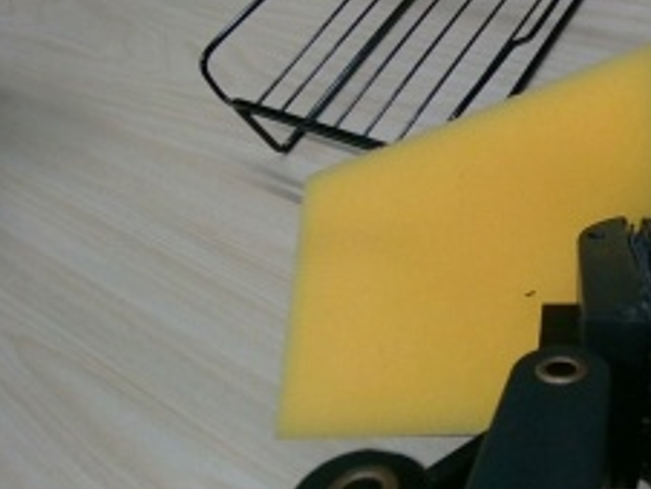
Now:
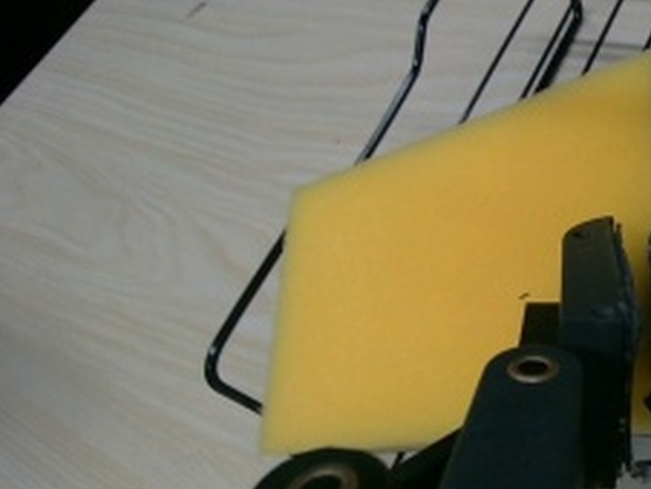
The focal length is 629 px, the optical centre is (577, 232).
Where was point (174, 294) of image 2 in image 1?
[163, 77]
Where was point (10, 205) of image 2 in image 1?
[30, 23]
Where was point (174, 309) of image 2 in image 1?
[163, 85]
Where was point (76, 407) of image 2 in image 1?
[85, 138]
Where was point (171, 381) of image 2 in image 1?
[158, 123]
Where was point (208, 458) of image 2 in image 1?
[182, 161]
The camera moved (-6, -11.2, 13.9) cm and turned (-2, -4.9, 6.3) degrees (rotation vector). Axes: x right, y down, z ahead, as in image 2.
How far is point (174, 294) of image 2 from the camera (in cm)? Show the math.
Match in image 1: (163, 77)
Lens distortion: small
Without the rotation = (163, 77) rotated by (2, 4.9, -6.3) degrees = (219, 104)
Shift in y = 104 - 294 = -190 px
Pixels from centre = 104 - 232 = -128 px
Depth = (focal length * move down - pixels from centre * move ahead) / shift = (629 * (-11.2) - (-128) * 13.9) / (-190) = (-7044.8 - (-1779.2)) / (-190) = -5265.6 / (-190) = 27.7 cm
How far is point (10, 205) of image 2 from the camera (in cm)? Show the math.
Match in image 1: (30, 23)
Lens distortion: too large to triangulate
Depth by eye ~ 34.5 cm
